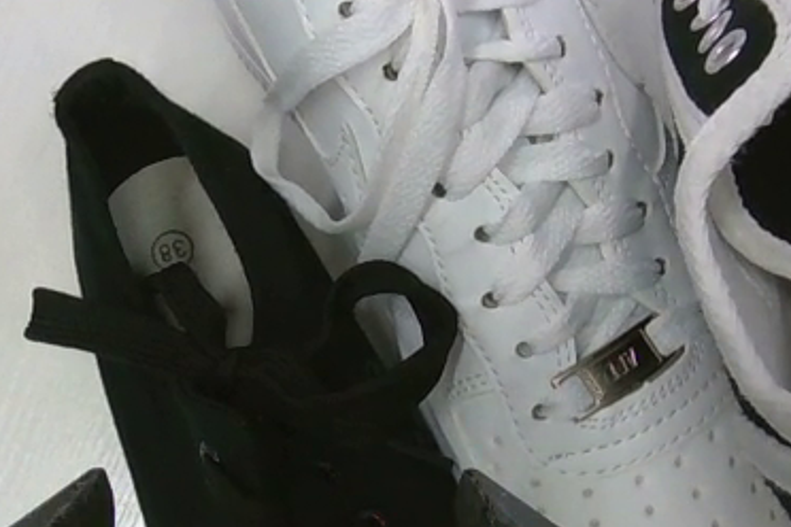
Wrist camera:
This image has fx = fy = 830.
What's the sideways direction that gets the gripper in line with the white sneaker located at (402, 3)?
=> Right.
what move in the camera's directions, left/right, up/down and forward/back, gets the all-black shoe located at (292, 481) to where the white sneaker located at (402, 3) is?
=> Right 0.8 inches; up 3.7 inches; back 1.5 inches.
